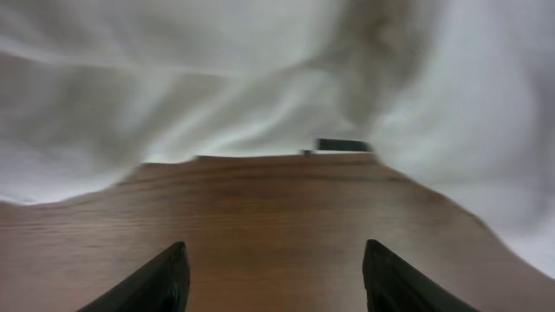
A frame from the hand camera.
Q1. How much further along its pointing direction must the tool tip go to reach the level of the white cloth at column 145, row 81?
A1. 5.6 centimeters

Q2. Relative to the TCP, is the white cloth off to the right? (Y/N)
A2. N

Q3. In image space from the wrist cam, does the gripper go up or down toward the white cloth?
A3. Up

